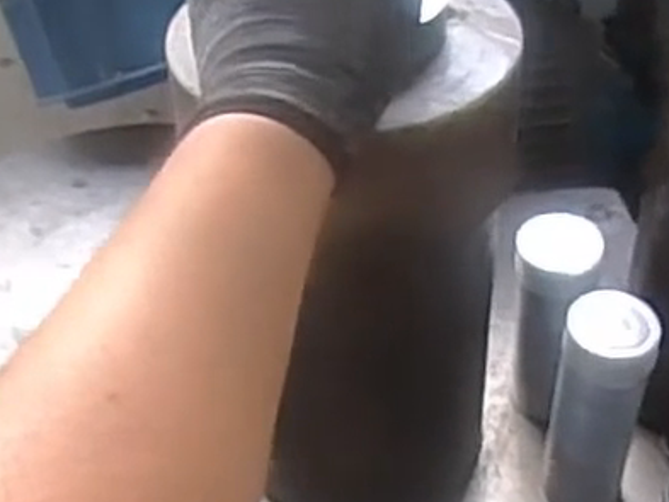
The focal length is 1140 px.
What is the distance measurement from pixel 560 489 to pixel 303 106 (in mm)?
306

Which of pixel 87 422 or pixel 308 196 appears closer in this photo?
pixel 87 422

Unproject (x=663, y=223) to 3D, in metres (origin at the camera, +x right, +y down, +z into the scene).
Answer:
(0.164, -0.013, 0.557)

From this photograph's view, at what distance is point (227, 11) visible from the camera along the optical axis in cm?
38.3

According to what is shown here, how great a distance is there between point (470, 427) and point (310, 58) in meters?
0.300

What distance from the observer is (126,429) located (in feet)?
0.871

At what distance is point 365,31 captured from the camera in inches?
14.29

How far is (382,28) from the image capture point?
37.1cm

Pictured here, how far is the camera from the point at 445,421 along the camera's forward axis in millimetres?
582

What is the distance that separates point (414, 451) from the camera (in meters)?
0.575

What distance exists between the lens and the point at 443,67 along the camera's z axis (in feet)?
1.497

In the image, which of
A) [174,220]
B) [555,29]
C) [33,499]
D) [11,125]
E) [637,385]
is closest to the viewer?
[33,499]

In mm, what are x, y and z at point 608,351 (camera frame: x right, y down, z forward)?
(127, 47, 524)

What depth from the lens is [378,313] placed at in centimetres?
51.6

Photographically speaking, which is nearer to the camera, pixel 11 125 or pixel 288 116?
pixel 288 116

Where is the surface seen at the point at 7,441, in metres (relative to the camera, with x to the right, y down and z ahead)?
(-0.072, 0.042, 0.265)

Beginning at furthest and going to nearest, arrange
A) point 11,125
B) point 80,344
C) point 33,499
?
1. point 11,125
2. point 80,344
3. point 33,499

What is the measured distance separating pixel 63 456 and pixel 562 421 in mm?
350

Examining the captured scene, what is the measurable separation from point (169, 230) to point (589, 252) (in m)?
0.305

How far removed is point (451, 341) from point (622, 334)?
83 millimetres

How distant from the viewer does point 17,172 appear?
77.8cm

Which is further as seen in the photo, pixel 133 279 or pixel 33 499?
pixel 133 279

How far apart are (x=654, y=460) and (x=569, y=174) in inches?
17.11
